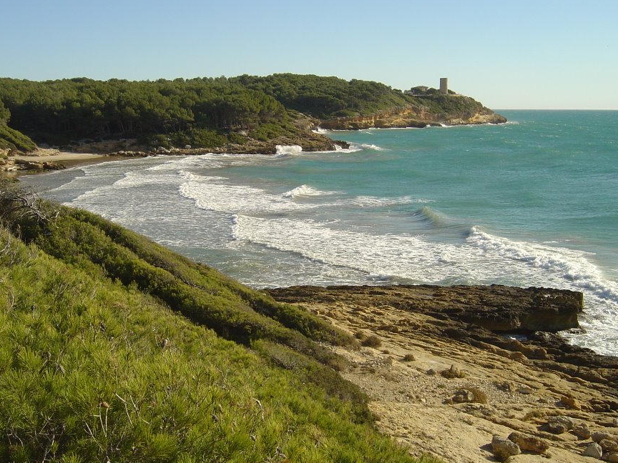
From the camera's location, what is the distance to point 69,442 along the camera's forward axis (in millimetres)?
3590

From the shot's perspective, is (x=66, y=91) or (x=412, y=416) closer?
(x=412, y=416)

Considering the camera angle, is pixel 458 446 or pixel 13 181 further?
pixel 13 181

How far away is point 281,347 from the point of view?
31.5 feet

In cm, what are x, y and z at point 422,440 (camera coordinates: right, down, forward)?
(155, 285, 774)

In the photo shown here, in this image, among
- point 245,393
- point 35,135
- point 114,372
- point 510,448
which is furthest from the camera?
point 35,135

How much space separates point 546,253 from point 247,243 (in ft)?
37.1

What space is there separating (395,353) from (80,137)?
203 feet

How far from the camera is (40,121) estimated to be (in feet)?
216

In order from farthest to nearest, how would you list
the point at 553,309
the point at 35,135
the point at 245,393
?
the point at 35,135 > the point at 553,309 > the point at 245,393

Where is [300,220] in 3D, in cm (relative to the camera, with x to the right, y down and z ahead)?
(-40, -54, 2690)

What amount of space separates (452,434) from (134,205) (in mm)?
25594

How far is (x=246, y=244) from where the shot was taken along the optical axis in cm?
2215

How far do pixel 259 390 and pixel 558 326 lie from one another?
10411 millimetres

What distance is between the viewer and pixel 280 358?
8925 mm

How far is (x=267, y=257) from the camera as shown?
67.2ft

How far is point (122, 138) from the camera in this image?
65.1m

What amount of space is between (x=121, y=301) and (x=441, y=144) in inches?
2808

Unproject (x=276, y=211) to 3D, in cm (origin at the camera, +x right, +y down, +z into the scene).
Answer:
(-171, -107, 2930)

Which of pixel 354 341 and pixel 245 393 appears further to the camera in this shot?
pixel 354 341

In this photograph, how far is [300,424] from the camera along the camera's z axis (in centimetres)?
607

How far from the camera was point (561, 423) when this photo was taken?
8.96 metres

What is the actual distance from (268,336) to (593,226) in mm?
20377
